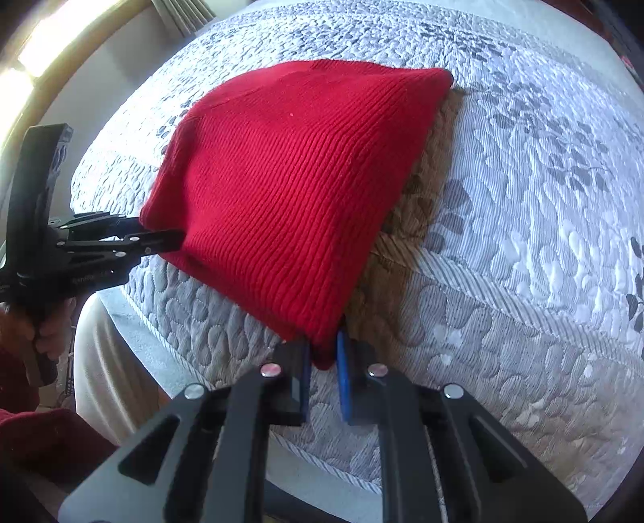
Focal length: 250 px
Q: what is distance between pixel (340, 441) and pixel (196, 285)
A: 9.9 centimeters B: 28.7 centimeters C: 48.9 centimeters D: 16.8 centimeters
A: D
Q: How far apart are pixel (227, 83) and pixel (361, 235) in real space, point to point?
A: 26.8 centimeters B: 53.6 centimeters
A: A
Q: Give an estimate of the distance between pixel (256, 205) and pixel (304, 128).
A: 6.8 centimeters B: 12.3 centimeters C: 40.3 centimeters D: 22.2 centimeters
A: A
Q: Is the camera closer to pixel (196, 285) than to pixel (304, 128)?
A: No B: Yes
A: A
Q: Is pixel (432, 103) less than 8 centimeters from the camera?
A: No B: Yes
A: A
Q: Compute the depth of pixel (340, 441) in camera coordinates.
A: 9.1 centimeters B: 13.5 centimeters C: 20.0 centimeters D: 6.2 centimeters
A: B
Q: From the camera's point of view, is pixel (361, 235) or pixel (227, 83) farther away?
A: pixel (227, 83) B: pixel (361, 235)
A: A
